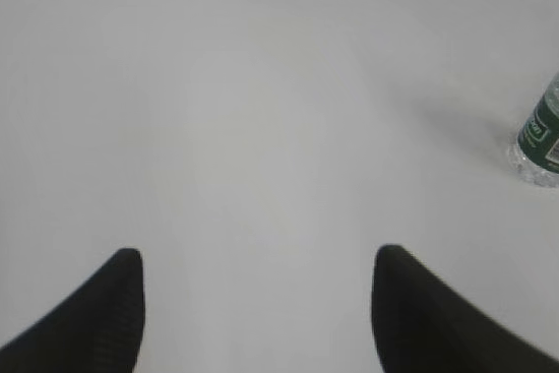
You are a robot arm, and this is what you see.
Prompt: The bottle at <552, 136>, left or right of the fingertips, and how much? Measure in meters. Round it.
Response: 0.25 meters right

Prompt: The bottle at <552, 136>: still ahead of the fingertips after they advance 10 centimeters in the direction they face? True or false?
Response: True

